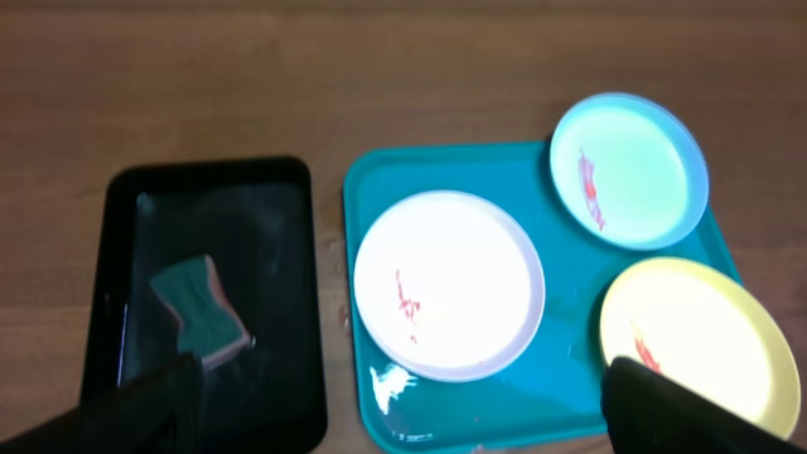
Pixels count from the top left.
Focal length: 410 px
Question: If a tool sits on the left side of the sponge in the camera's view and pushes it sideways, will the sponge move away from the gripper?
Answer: no

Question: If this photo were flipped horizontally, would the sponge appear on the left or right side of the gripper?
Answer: right

